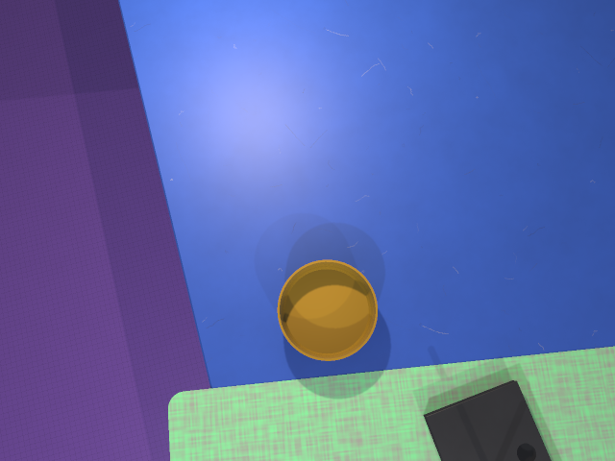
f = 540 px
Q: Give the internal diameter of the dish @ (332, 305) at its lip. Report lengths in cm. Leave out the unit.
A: 10.1
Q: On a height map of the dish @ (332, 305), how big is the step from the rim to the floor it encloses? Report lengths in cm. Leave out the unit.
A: 2.2
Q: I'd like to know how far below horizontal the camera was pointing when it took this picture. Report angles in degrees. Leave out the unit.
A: 78
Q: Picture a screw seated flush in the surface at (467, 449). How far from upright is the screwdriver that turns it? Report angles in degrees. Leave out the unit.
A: 0
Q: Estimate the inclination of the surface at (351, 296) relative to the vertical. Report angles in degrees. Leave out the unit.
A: 90
